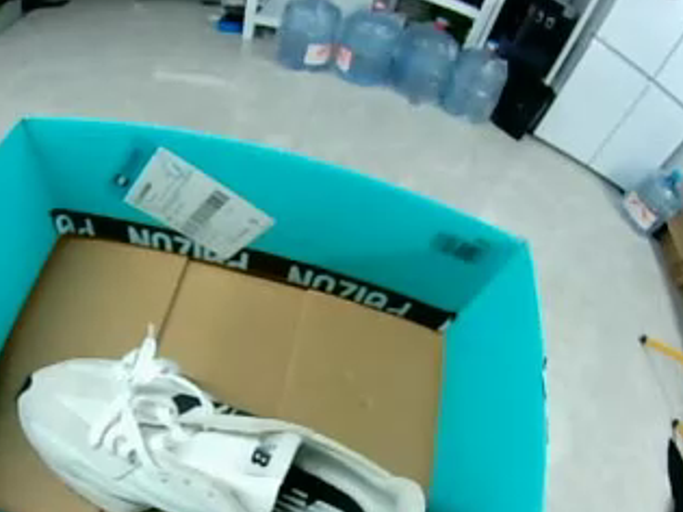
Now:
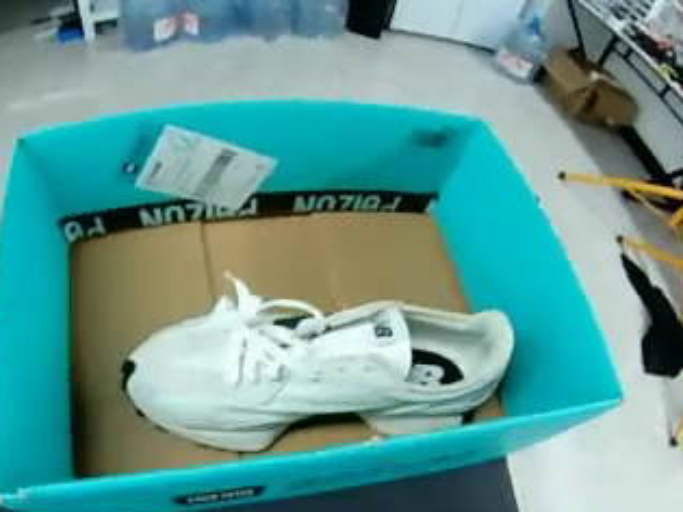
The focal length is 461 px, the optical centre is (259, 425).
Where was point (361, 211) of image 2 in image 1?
[362, 305]
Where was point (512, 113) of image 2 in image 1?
[621, 261]
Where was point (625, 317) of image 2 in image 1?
[648, 504]
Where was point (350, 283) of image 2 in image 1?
[306, 380]
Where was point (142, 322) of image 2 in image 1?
[71, 342]
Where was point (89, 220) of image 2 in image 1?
[81, 219]
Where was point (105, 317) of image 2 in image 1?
[49, 324]
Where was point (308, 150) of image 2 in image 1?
[316, 220]
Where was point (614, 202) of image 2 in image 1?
out of view
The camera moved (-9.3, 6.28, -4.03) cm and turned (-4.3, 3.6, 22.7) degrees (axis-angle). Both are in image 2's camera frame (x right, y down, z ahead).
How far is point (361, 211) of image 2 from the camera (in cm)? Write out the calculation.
In image 1: (362, 305)
Lens distortion: too large to triangulate
Depth ≈ 44.4 cm
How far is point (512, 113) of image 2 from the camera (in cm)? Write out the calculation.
In image 1: (621, 261)
Lens distortion: too large to triangulate
Depth ≈ 168.9 cm
